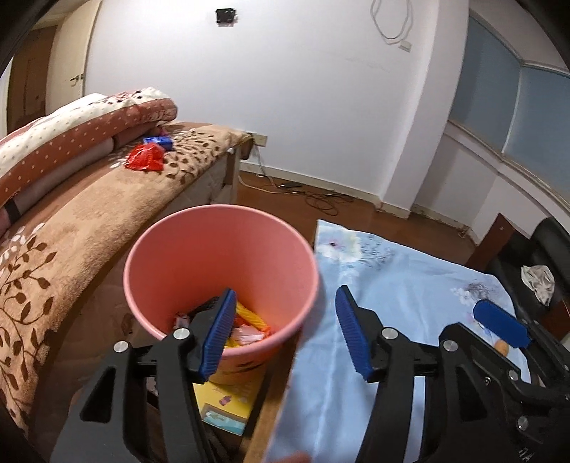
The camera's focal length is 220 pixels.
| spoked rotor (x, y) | no spoked rotor in view |
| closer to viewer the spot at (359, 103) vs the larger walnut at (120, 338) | larger walnut not visible |
